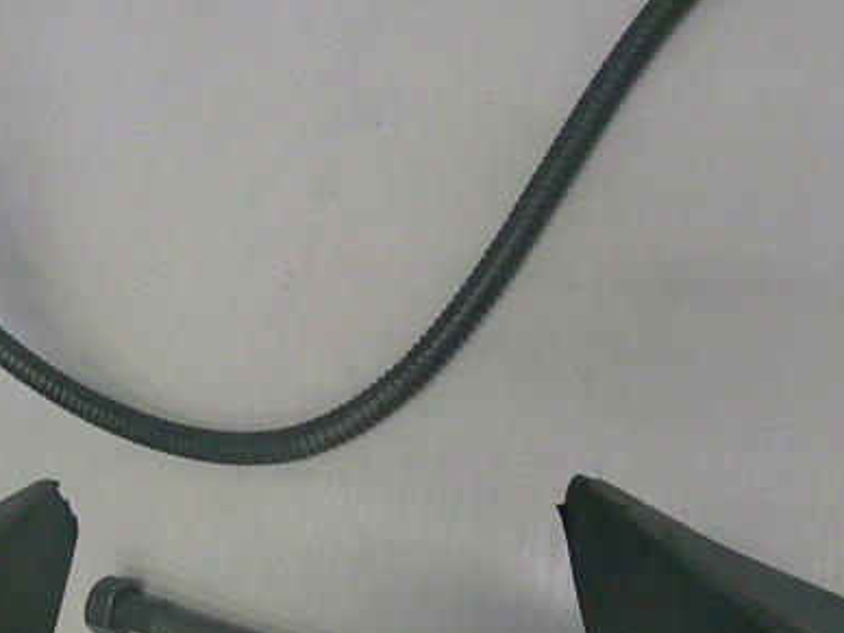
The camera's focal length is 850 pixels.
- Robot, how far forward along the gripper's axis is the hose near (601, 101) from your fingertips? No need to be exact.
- 0.20 meters.
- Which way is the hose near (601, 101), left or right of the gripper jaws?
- Looks like right.
